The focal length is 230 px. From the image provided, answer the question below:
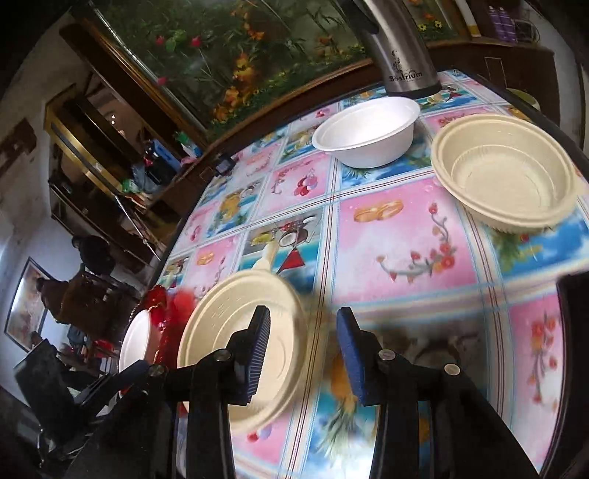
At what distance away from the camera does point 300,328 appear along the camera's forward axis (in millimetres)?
152

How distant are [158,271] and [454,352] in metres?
0.602

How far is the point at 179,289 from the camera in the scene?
37.1 centimetres

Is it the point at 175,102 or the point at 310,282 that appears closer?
the point at 310,282

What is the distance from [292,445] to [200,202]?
0.621 m

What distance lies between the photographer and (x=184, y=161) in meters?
1.435

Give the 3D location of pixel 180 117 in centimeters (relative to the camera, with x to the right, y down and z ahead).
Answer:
(-81.9, -92.5, 117.6)

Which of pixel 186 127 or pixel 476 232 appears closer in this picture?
pixel 476 232

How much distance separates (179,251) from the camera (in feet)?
1.562

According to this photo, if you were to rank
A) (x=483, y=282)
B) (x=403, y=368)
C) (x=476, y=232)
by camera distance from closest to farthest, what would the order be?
(x=403, y=368)
(x=483, y=282)
(x=476, y=232)

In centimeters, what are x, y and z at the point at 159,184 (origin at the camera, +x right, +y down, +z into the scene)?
(-116.0, -57.1, 153.3)

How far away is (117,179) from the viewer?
5.124 ft

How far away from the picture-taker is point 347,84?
3.025ft

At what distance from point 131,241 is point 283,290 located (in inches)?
156.89

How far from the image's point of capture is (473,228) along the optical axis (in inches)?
5.98

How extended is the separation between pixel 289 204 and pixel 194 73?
1413 millimetres

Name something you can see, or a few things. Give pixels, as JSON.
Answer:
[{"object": "white bowl", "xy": [368, 136]}]

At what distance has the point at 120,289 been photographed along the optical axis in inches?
47.35
